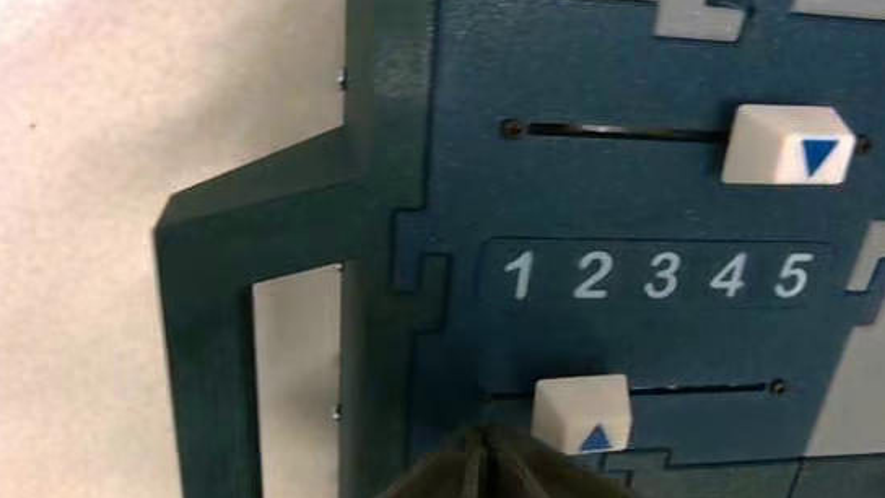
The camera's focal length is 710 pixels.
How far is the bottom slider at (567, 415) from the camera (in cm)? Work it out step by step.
Physical size ≈ 2.0 cm
Edge pixels: (533, 418), (632, 412)
Size in pixels = √((632 - 533)² + (418 - 412)²) = 99 px
Depth = focal length × physical size / size in pixels = 710 × 2.0 / 99 = 14.3 cm
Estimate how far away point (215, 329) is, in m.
0.131
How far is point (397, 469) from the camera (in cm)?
15.4
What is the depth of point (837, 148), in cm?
11.8
